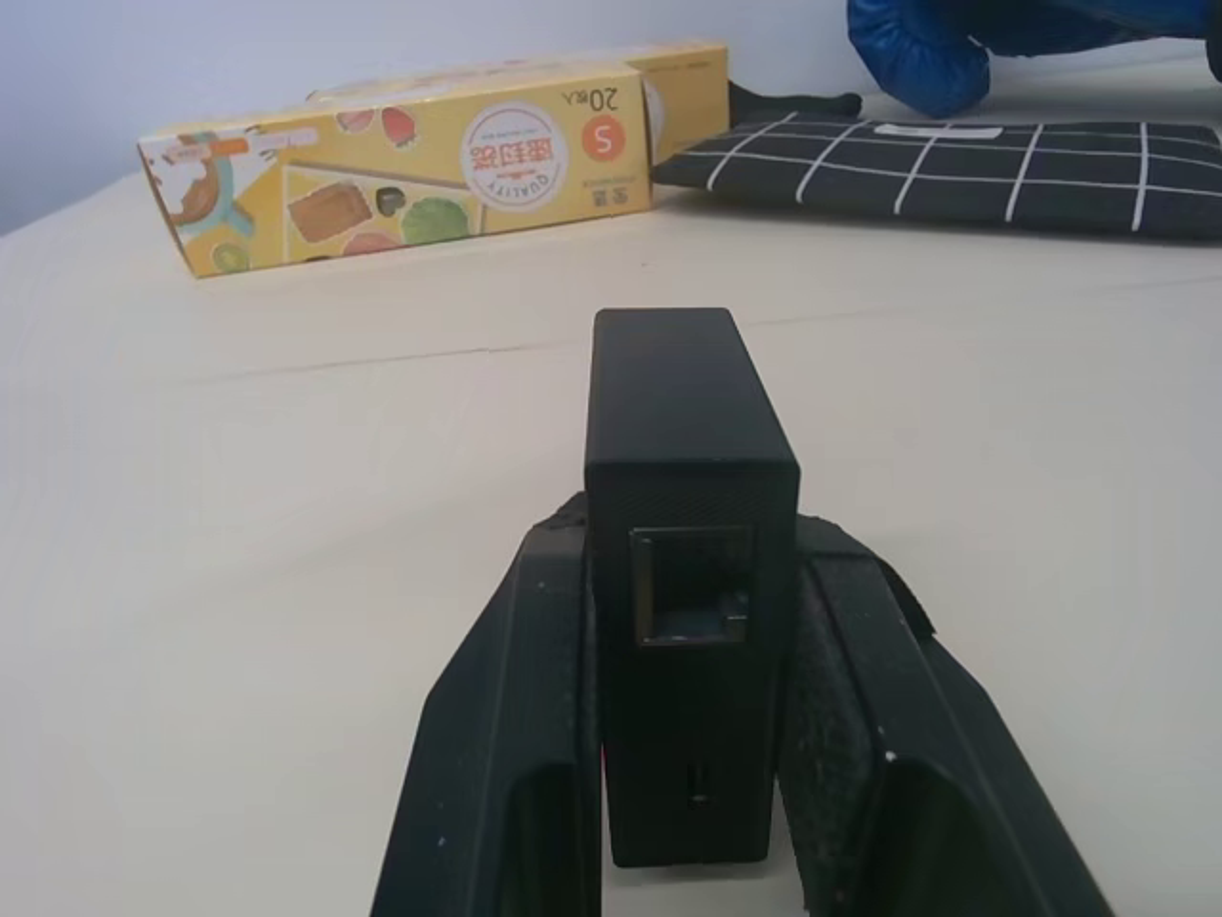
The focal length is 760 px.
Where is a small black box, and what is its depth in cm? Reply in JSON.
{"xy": [690, 459], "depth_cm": 6.8}
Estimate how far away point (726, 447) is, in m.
0.070
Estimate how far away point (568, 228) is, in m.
0.335
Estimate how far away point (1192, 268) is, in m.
0.240
